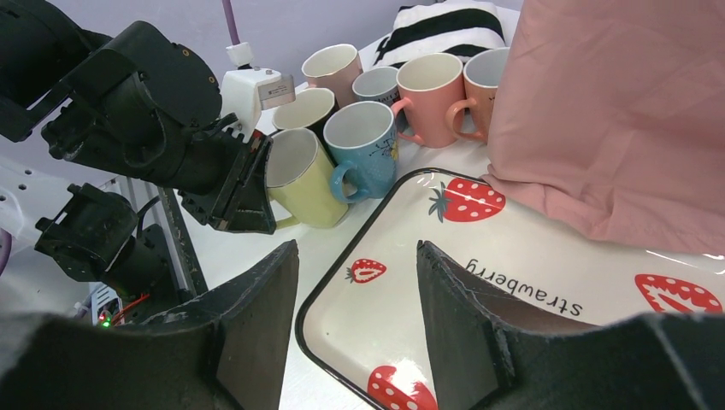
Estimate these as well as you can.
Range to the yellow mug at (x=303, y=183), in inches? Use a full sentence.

Looking through the camera, the yellow mug at (x=303, y=183) is about 15.3 inches away.

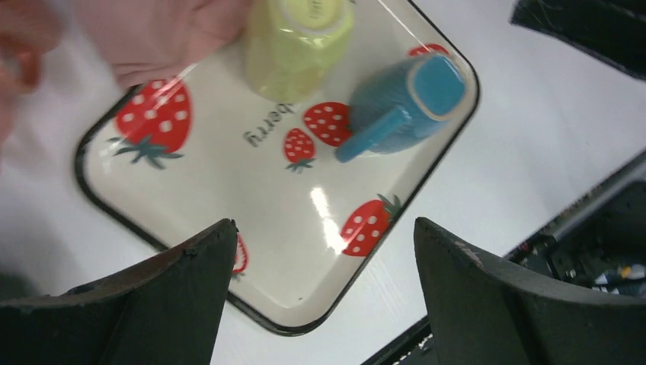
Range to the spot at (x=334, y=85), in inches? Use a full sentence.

Looking through the camera, the spot at (x=334, y=85) is about 13.3 inches away.

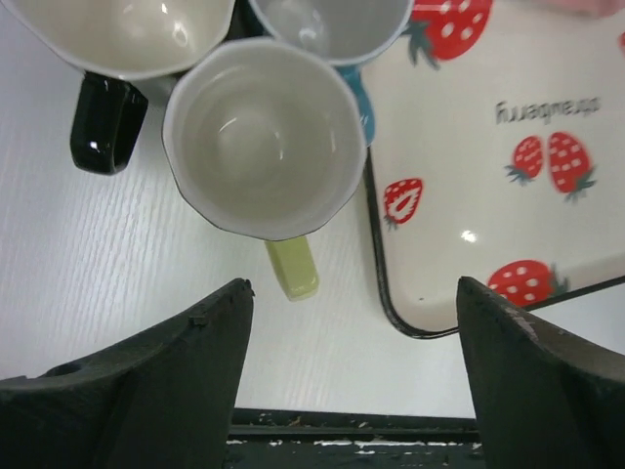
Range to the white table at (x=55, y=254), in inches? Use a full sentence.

Looking through the camera, the white table at (x=55, y=254) is about 10.5 inches away.

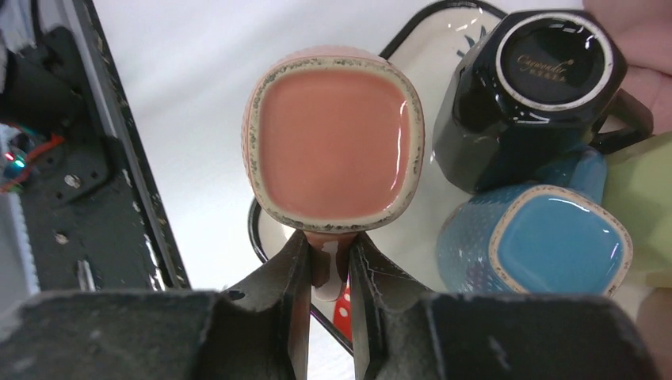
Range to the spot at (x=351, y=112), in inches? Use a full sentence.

Looking through the camera, the spot at (x=351, y=112) is about 3.7 inches away.

